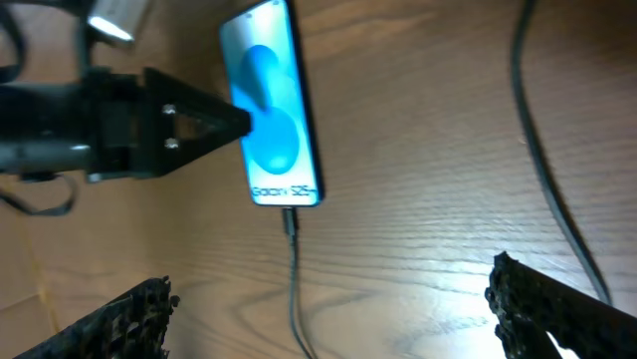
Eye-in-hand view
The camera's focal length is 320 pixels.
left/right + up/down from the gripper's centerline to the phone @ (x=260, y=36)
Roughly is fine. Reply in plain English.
It needs 4 cm to the left and 7 cm up.
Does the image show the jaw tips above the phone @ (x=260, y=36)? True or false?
False.
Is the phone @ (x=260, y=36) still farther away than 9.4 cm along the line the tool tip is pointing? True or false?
true
